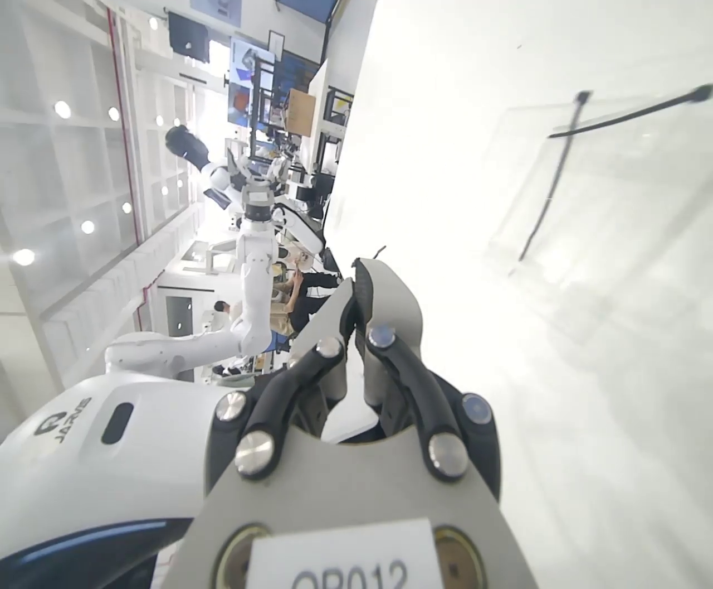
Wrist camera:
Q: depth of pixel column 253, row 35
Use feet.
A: 11.5 feet
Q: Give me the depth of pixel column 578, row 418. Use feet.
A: 0.5 feet
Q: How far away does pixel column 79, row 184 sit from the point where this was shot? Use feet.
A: 11.2 feet
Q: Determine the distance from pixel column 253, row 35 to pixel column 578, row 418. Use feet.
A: 17.0 feet
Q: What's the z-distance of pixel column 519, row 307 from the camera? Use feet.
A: 0.6 feet
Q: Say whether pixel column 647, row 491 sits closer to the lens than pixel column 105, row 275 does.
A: Yes
